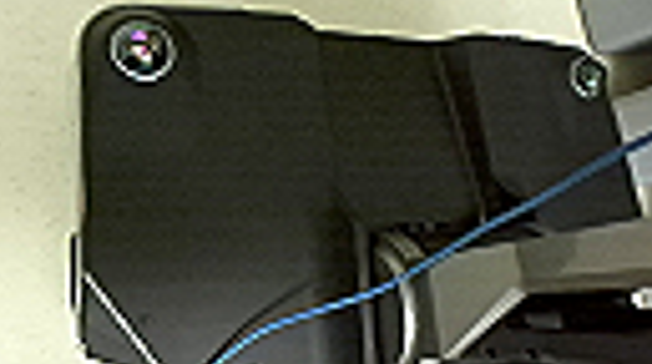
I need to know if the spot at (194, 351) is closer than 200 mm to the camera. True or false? False.
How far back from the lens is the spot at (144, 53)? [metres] Roughly 0.408 m.
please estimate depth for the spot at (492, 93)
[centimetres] Roughly 54.7 cm.
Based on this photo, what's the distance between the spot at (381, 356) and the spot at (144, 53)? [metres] Roughly 0.329 m.
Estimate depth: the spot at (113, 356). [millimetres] Roughly 393 mm.
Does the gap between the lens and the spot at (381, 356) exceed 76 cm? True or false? False.
